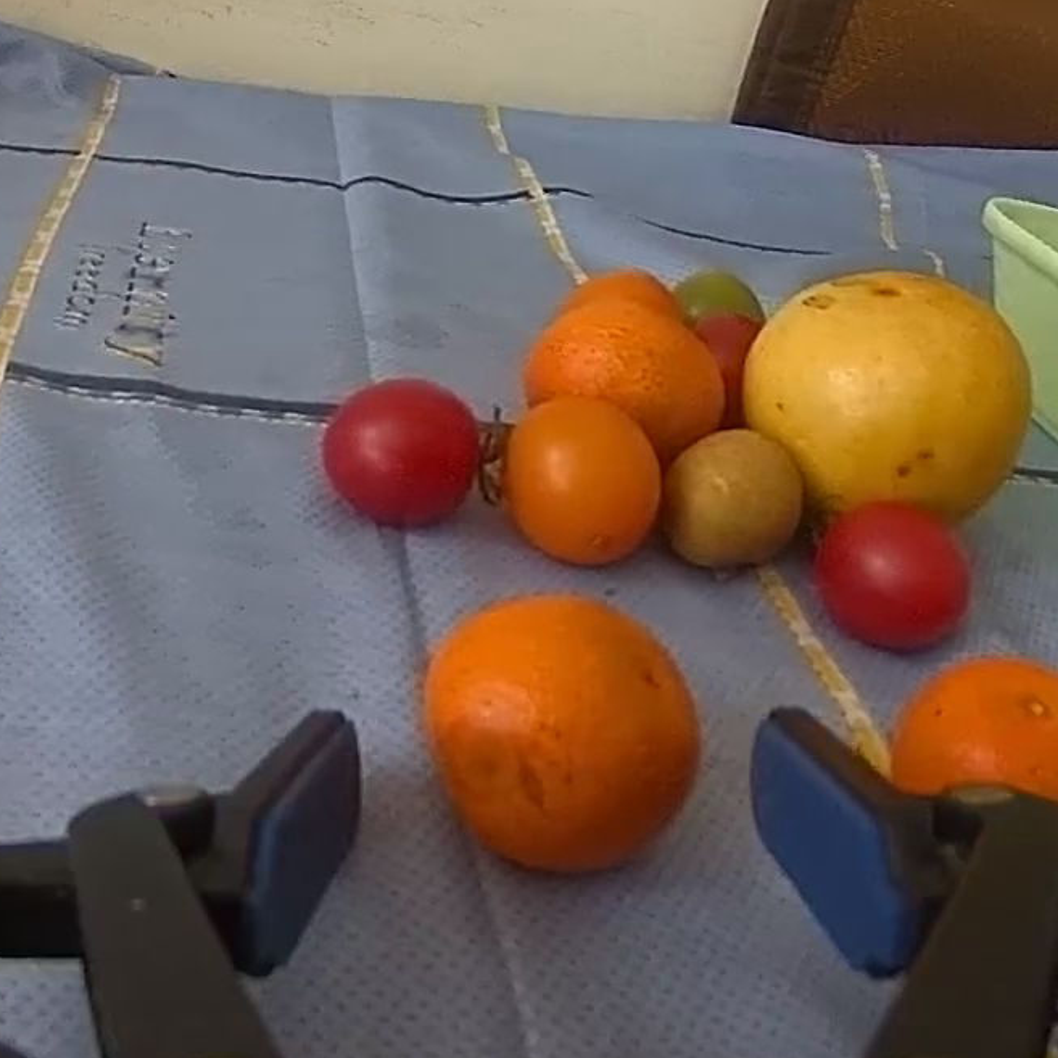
Q1. If the right half of the photo were blacked out, could you still see the kiwi?
A: no B: yes
A1. A

Q2. Suppose a gust pushed the kiwi rightward in the camera's view. Would that bring it nearer to the loose orange @ (559, 731) side to side?
A: no B: yes
A2. A

Q3. Does reaching the loose orange @ (559, 731) with the camera take a longer move than reaching the kiwi?
A: no B: yes
A3. A

